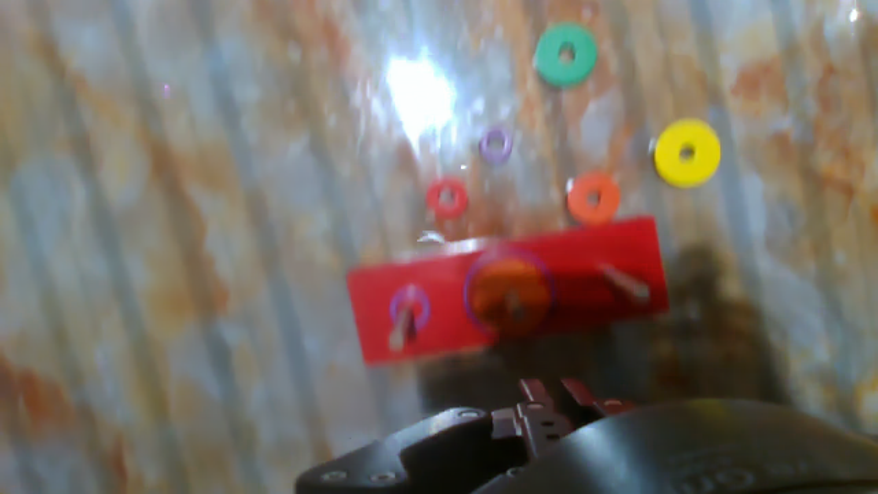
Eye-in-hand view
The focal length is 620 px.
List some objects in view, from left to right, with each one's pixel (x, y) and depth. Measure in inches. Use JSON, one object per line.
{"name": "purple ring", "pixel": [409, 294], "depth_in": 14.3}
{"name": "red ring", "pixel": [458, 205], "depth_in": 14.1}
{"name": "orange ring", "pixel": [493, 281], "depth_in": 14.2}
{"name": "purple ring", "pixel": [498, 157], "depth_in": 14.0}
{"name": "green ring", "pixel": [554, 72], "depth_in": 13.7}
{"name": "red peg board", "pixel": [582, 298], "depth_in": 14.1}
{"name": "orange ring", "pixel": [593, 198], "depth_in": 14.1}
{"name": "yellow ring", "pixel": [687, 153], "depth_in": 14.1}

